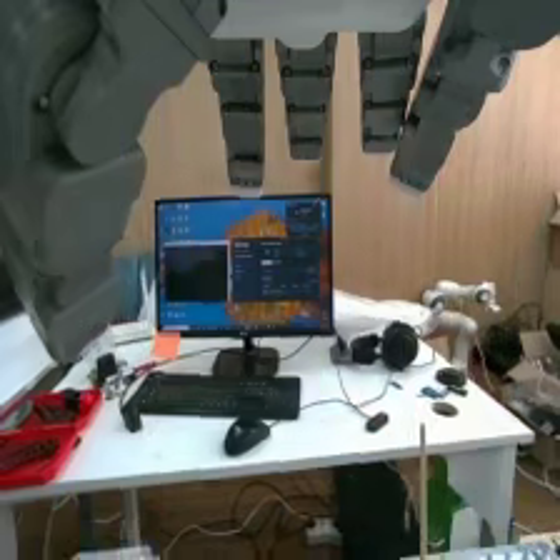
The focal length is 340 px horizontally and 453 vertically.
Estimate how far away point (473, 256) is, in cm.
278.8
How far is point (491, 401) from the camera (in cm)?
87.4
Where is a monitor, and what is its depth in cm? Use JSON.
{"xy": [248, 268], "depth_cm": 104.5}
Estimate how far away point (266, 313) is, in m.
1.045
